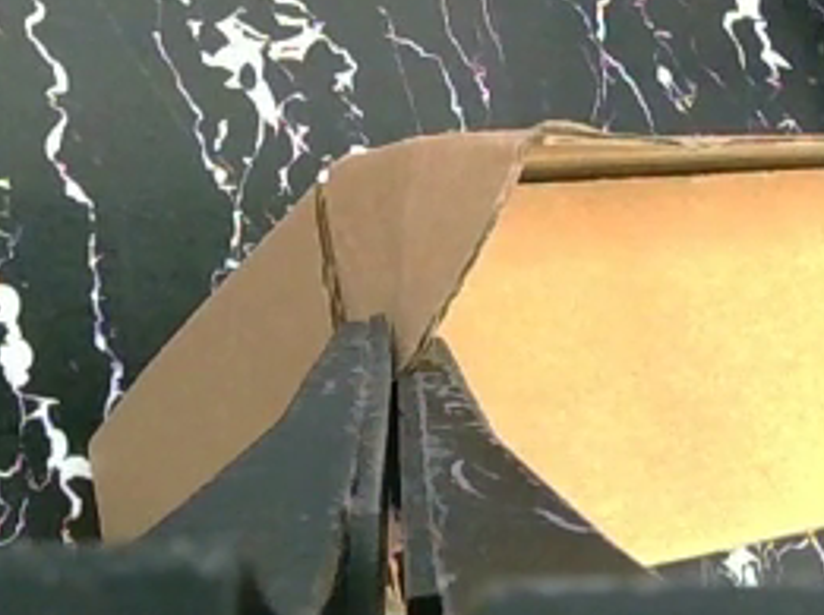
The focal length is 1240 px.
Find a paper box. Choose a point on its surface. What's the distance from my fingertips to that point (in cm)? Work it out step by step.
Where the fingertips would meet: pixel (402, 367), depth ≈ 14.9 cm
Paper box: pixel (740, 339), depth ≈ 20.7 cm
Forward = object depth - fingertip depth = 20.7 - 14.9 = 5.8 cm
Right of the fingertips ≈ 5.6 cm
Down from the fingertips ≈ 0.3 cm
Distance = sqrt(forward^2 + right^2 + down^2) = sqrt(5.8^2 + 5.6^2 + 0.3^2) = 8.1 cm
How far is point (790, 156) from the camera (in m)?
0.222
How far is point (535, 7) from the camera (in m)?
0.448
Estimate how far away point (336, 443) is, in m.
0.105
